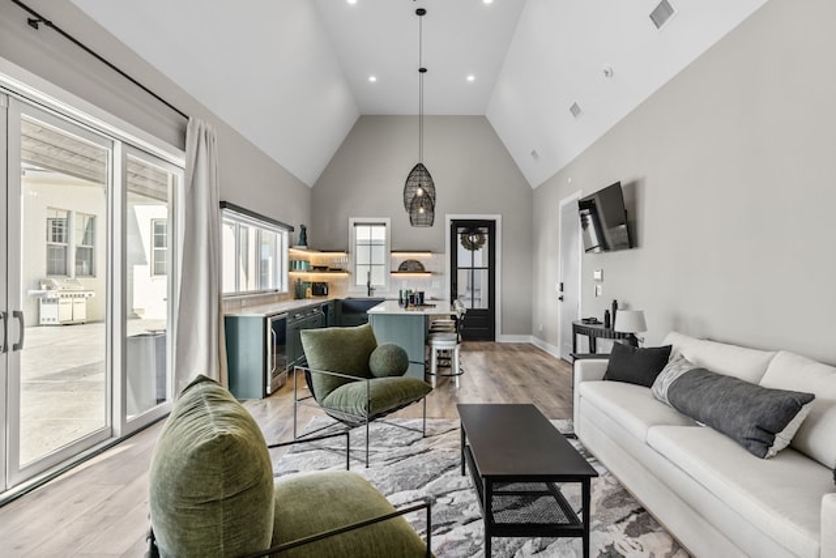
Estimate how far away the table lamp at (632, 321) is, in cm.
370.5
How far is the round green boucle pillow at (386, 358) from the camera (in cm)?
329.7
